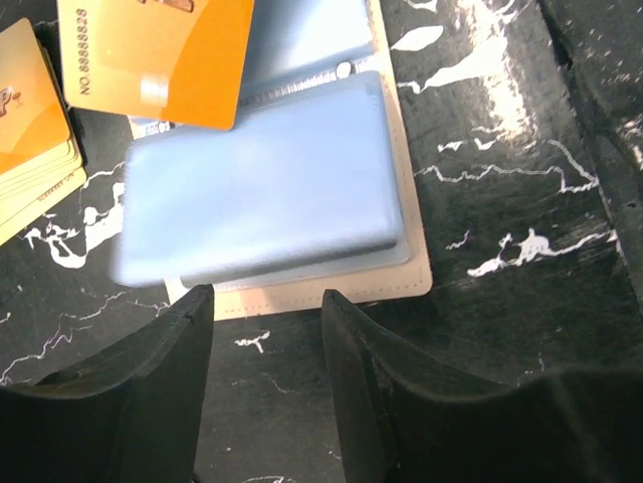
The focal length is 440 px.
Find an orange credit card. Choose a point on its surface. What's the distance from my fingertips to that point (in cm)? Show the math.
Where the fingertips would meet: pixel (265, 297), depth ≈ 14.9 cm
Orange credit card: pixel (151, 50), depth ≈ 12.7 cm
Ahead = object depth − fingertip depth = 12.7 − 14.9 = -2.2 cm
Right of the fingertips ≈ -3.3 cm
Down from the fingertips ≈ -7.5 cm
Total distance = √(ahead² + right² + down²) = √((-2.2)² + (-3.3)² + (-7.5)²) = 8.5 cm
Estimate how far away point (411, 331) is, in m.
0.16
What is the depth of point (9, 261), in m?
0.21
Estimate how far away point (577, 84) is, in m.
0.14
